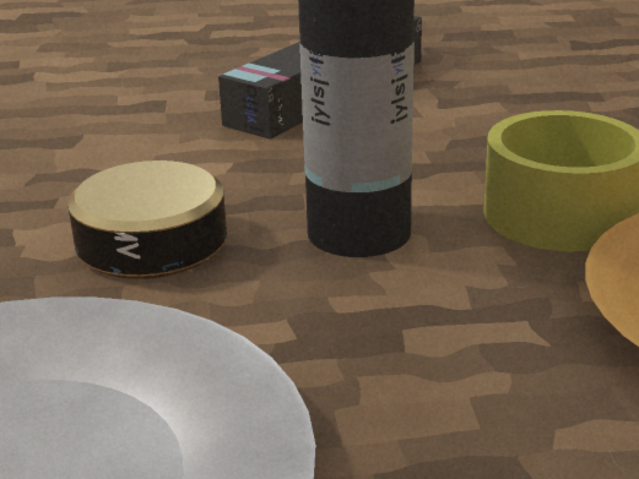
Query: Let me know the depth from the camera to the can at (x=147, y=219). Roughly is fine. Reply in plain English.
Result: It's about 55 cm away.
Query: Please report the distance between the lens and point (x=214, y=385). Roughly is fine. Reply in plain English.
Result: About 46 cm.
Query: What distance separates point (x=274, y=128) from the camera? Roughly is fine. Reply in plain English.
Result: Somewhere near 73 cm.
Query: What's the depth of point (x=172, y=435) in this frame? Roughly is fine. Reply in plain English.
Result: About 45 cm from the camera.
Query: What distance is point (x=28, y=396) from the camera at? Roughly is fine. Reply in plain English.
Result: Roughly 47 cm from the viewpoint.
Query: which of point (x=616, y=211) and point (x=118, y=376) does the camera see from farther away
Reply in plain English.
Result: Point (x=616, y=211) is further away.
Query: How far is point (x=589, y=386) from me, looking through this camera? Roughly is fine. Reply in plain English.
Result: Around 47 cm.
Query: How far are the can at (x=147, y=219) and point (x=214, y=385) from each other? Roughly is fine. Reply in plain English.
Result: I get 12 cm.
